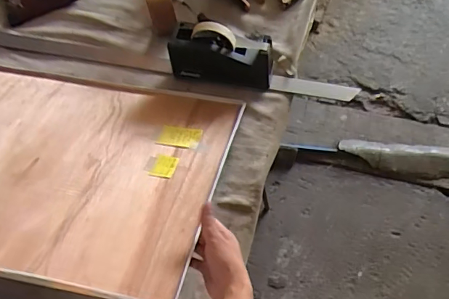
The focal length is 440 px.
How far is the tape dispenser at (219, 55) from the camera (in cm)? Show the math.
Endpoints: (166, 45), (272, 62)
True span ≈ 21.2 cm
Span in pixels = sqrt((272 - 166)^2 + (62 - 45)^2) = 107 px
Depth = focal length * true span / span in pixels = 440 * 21.2 / 107 = 87.2 cm
